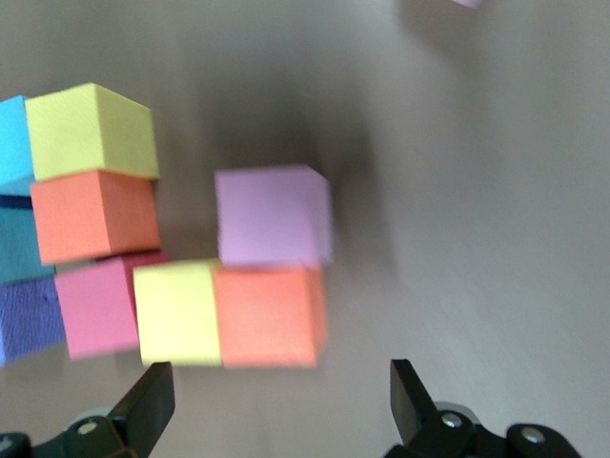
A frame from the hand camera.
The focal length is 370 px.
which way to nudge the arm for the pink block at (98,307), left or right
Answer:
left
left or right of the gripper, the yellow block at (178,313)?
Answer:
left
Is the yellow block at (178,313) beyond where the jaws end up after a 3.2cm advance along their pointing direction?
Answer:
yep
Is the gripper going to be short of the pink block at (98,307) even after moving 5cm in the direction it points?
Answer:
yep
